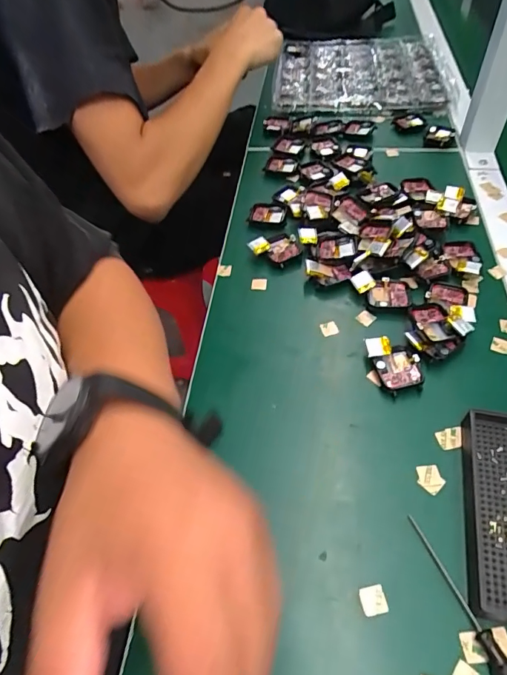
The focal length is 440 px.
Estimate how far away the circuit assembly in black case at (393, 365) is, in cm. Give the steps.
Edge pixels: (384, 336), (401, 391)
Real size ≈ 5.1 cm
Size in the image = sqrt((401 - 384)^2 + (391 - 336)^2) = 58 px
Depth = focal length * real size / size in the image = 440 * 5.1 / 58 = 38.7 cm
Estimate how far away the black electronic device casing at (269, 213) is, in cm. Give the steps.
Edge pixels: (250, 212), (286, 216)
Real size ≈ 4.4 cm
Size in the image = sqrt((286 - 250)^2 + (216 - 212)^2) = 36 px
Depth = focal length * real size / size in the image = 440 * 4.4 / 36 = 53.8 cm
